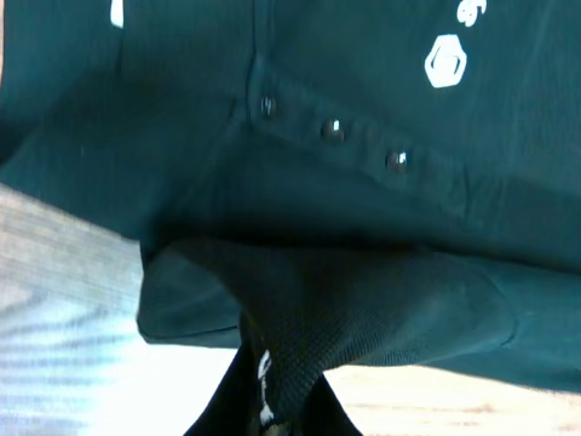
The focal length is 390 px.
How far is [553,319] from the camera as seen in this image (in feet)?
0.807

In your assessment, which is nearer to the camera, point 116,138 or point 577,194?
point 116,138

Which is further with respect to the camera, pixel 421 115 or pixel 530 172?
pixel 530 172

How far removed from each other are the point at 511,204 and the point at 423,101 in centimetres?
8.6

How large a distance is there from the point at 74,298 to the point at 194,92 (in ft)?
0.393

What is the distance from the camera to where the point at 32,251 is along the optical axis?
186mm

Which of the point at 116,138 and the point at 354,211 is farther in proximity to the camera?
the point at 354,211

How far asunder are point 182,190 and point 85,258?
0.061 m

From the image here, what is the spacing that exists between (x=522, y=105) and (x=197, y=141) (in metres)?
0.178

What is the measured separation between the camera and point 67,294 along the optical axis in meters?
0.195

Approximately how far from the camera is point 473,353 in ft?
0.793

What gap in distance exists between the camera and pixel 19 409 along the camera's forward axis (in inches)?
8.04

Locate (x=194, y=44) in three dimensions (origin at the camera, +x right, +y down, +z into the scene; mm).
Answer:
(-43, -78, 174)

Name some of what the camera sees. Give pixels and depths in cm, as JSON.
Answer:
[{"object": "button placket", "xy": [333, 128], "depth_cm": 19.9}]

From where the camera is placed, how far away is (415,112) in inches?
8.19

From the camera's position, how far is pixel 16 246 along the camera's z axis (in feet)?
0.605

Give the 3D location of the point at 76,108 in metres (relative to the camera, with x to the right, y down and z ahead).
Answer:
(-0.094, -0.048, 0.170)

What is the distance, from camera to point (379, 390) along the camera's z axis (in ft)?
0.821
